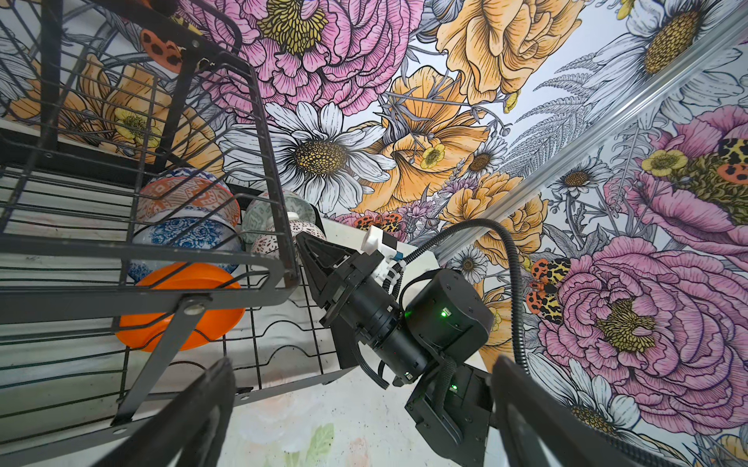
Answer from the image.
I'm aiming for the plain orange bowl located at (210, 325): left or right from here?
left

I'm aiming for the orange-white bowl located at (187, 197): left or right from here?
left

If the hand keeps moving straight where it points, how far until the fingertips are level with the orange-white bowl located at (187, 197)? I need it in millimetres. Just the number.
222

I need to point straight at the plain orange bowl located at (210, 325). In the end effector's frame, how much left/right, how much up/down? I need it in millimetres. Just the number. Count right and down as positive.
[-183, 151]

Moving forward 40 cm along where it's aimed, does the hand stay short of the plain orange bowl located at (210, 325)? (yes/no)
no

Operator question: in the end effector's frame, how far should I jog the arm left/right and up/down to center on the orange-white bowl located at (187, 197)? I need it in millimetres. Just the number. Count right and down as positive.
[-206, 21]

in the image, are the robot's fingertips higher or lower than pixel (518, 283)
lower

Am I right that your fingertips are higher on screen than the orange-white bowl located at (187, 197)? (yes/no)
no

